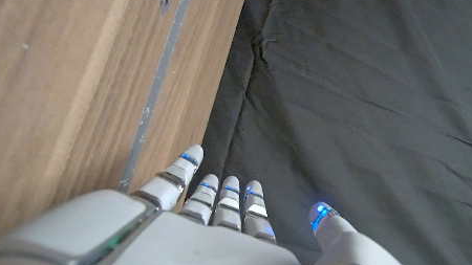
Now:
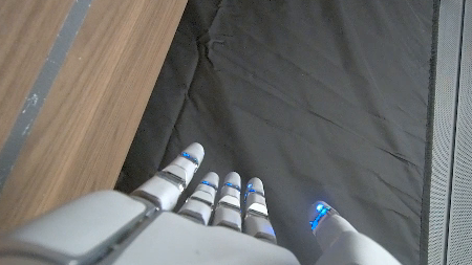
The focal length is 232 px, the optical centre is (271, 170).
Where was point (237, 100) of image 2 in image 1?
[291, 96]
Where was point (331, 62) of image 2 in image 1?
[387, 46]
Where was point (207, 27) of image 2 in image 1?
[260, 28]
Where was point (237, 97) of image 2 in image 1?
[291, 94]
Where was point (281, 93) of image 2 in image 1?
[335, 85]
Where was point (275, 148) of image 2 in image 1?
[331, 141]
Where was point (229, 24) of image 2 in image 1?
[280, 22]
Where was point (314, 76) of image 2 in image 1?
[368, 64]
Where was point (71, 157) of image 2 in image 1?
[165, 160]
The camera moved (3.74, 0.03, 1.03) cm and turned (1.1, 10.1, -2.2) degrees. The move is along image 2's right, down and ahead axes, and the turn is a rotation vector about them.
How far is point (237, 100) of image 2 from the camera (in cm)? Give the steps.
Match in image 1: (291, 96)
Lens distortion: small, but non-square pixels can throw off triangulation
Depth by eye ≈ 55.6 cm
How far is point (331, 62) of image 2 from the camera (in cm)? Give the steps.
Match in image 1: (387, 46)
Lens distortion: small, but non-square pixels can throw off triangulation
Depth by eye ≈ 70.0 cm
